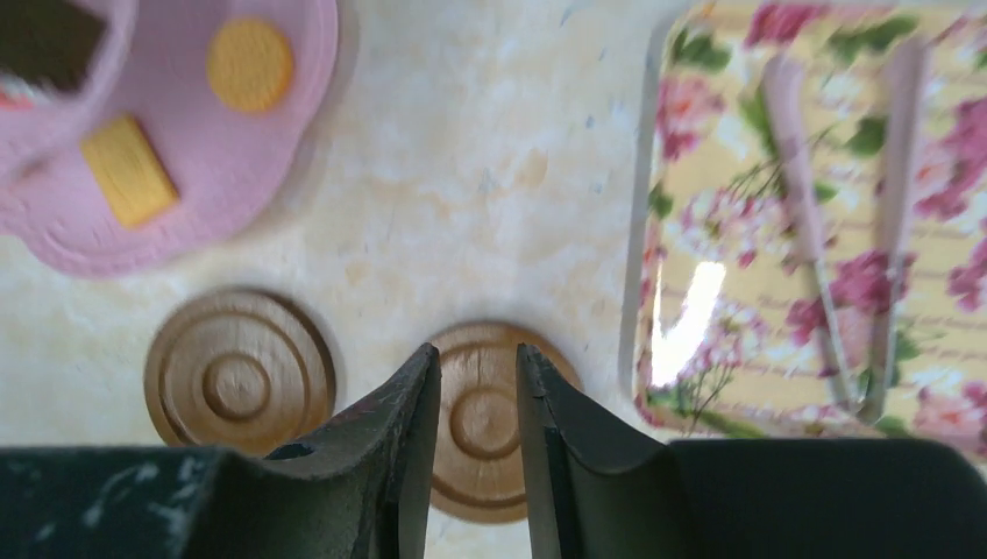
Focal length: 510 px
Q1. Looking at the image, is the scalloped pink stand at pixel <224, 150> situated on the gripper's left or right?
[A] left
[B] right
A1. A

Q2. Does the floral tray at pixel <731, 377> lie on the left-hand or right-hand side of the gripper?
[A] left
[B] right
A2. B

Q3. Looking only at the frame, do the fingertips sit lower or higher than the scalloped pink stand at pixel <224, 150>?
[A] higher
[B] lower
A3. B

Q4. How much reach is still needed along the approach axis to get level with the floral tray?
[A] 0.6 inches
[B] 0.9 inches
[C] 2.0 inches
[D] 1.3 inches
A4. C

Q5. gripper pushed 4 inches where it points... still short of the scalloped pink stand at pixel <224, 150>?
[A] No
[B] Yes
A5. B

